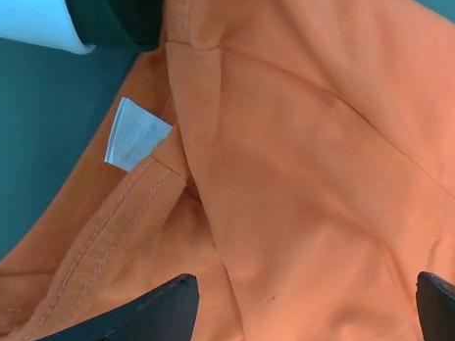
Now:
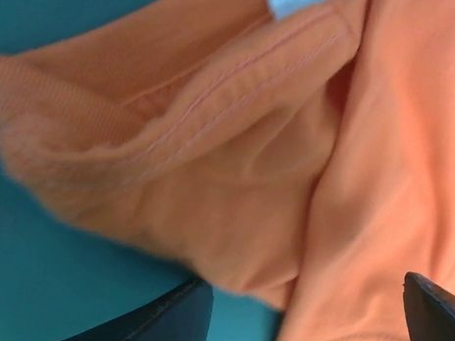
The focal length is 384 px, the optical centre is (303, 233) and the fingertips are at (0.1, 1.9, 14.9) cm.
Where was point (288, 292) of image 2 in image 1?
out of view
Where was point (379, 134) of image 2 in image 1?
[255, 214]
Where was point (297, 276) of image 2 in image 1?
[243, 338]
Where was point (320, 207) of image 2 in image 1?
[235, 285]
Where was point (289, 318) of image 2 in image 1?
out of view
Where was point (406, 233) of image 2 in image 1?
[350, 268]
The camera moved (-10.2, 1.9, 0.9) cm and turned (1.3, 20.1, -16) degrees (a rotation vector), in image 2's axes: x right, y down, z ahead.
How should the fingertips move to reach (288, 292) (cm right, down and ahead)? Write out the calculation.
Same point in image 1: out of view, so can't triangulate
Depth: about 16.3 cm
Right of the camera = (x - centre x) * depth / focal length = (288 - 303) * 16.3 / 384 = -0.6 cm
Down from the camera = (y - centre y) * depth / focal length = (292 - 233) * 16.3 / 384 = 2.5 cm
From the fingertips = (right, down, depth) - fingertips = (-0.6, 2.5, 16.3) - (0.1, 1.9, 14.9) = (-0.7, 0.6, 1.4) cm
Would the fingertips close on that exact spot? maybe
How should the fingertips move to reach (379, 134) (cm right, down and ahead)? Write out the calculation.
Same point in image 1: (255, 214)
Lens distortion: small
Corrected for the turn = (255, 214) rotated by (-1.3, -20.1, 16) degrees = (115, 187)
Shift in x = 115 - 379 = -264 px
Pixels from centre = 115 - 303 = -188 px
Depth = (focal length * move right - pixels from centre * move ahead) / shift = (384 * (-10.2) - (-188) * 0.9) / (-264) = (-3916.8 - (-169.2)) / (-264) = -3747.6 / (-264) = 14.2 cm
Right of the camera = (x - centre x) * depth / focal length = (379 - 303) * 14.2 / 384 = 2.8 cm
Down from the camera = (y - centre y) * depth / focal length = (134 - 233) * 14.2 / 384 = -3.7 cm
From the fingertips = (right, down, depth) - fingertips = (2.8, -3.7, 14.2) - (0.1, 1.9, 14.9) = (2.7, -5.6, -0.7) cm
Would the fingertips close on that exact spot? no
